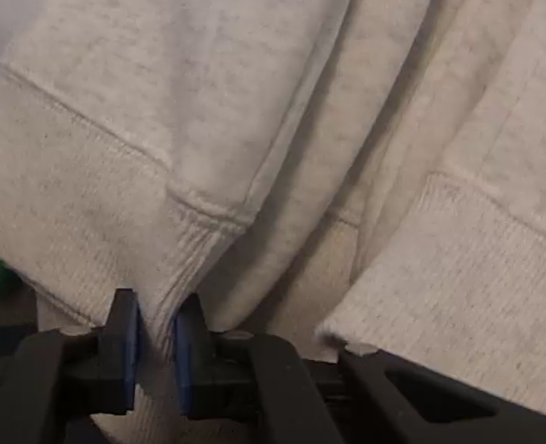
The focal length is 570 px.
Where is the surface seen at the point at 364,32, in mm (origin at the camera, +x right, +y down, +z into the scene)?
(30, -58, 170)

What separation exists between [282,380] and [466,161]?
0.328 feet

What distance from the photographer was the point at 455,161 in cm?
16.0

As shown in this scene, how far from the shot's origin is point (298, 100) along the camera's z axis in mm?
154

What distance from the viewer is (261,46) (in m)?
0.15

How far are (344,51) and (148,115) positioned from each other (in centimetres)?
6.5

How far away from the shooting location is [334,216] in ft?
0.56

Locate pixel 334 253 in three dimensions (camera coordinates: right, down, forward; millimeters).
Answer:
(19, 9, 172)

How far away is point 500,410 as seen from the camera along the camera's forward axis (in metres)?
0.07

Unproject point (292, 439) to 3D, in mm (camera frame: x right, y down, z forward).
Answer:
(3, 27, 68)

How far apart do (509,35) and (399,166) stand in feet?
0.20

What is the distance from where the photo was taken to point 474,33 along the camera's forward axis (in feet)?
0.56

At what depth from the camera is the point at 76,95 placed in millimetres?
147

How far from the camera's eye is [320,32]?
0.513ft

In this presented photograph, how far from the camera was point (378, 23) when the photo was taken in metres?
0.17
